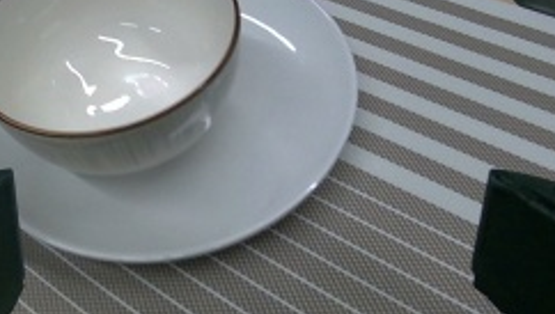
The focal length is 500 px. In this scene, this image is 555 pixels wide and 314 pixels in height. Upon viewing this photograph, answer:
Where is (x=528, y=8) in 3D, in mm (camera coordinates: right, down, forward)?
(151, -91, 328)

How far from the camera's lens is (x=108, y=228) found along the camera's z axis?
0.21 meters

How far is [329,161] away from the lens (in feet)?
0.76

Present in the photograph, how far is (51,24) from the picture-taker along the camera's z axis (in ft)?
0.72

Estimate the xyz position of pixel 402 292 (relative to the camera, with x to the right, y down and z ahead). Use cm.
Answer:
(5.1, 5.6, 21.6)

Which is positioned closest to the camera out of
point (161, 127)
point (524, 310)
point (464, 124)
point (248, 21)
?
point (524, 310)

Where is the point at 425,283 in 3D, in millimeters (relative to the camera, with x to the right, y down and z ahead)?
(60, 53, 219)

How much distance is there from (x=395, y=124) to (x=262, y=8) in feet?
0.33

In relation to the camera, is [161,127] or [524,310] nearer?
[524,310]

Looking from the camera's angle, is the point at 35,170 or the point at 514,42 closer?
the point at 35,170

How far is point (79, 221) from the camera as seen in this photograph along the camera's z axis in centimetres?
21.4

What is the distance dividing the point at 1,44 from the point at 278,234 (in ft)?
0.49

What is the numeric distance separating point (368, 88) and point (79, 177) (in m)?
0.16

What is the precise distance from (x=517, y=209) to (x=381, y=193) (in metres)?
0.16

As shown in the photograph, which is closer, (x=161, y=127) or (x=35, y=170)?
(x=161, y=127)

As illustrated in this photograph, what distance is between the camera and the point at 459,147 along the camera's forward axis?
257 millimetres

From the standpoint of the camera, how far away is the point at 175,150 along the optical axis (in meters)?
0.20

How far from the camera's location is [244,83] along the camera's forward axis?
26.9cm

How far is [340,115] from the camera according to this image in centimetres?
24.7

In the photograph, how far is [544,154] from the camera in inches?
10.13

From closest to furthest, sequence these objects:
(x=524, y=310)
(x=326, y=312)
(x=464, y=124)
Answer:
(x=524, y=310), (x=326, y=312), (x=464, y=124)

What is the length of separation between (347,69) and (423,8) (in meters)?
0.09

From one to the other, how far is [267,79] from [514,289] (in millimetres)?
198
